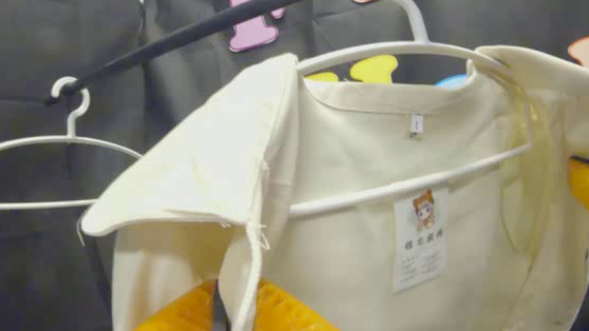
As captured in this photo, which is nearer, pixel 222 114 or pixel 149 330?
pixel 149 330

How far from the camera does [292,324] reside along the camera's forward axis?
4.50 inches

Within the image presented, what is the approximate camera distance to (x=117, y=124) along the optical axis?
0.954 m

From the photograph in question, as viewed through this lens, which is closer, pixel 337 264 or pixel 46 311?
pixel 337 264

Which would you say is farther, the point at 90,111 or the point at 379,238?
the point at 90,111

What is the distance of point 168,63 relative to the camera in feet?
3.481

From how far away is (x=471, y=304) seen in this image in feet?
0.824

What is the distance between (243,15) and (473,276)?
12.95 inches

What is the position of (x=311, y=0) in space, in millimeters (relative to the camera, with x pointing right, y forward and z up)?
(75, 937, 575)

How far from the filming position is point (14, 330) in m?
0.546

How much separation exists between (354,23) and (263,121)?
877mm

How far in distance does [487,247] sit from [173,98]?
3.417ft

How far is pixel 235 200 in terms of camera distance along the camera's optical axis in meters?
0.120

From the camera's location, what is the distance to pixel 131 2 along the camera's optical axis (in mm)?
1054

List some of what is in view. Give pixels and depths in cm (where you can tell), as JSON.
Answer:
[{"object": "bare white hanger", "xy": [29, 168]}, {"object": "cream shirt", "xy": [366, 231], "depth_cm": 23.3}]

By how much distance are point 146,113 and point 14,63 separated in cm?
52.0

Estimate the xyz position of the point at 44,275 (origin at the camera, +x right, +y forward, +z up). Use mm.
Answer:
(-623, 674, -375)

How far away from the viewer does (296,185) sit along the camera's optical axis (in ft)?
0.716
